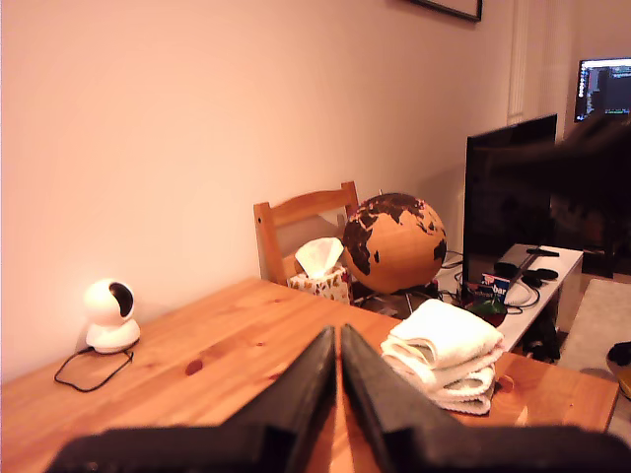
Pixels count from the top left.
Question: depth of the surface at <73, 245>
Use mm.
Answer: 742 mm

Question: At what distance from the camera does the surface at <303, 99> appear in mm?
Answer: 1090 mm

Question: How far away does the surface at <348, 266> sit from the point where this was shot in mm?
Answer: 1063 mm

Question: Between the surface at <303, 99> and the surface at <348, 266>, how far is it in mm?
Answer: 424 mm

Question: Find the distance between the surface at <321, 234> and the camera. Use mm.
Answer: 1224 mm

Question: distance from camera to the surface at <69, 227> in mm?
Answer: 733 mm

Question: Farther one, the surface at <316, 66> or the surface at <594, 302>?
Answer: the surface at <594, 302>

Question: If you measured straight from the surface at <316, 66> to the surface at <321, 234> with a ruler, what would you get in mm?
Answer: 429 mm

